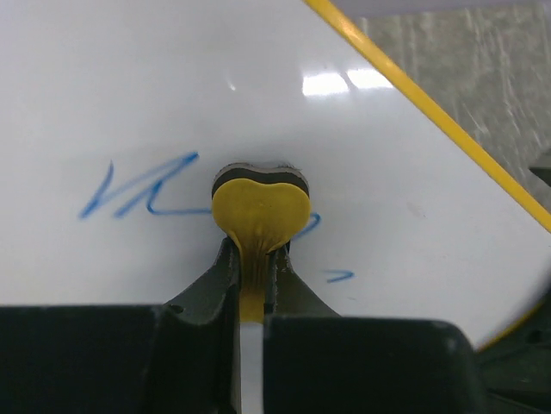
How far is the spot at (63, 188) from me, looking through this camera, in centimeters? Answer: 13 centimeters
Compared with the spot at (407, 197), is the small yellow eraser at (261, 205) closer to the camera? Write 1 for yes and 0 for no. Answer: 1
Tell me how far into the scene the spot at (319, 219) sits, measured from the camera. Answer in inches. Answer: 6 inches
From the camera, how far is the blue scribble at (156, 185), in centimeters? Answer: 13 centimeters
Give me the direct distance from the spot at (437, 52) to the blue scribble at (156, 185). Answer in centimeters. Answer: 36 centimeters
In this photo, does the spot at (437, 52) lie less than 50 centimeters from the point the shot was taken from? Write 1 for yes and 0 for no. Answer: 1
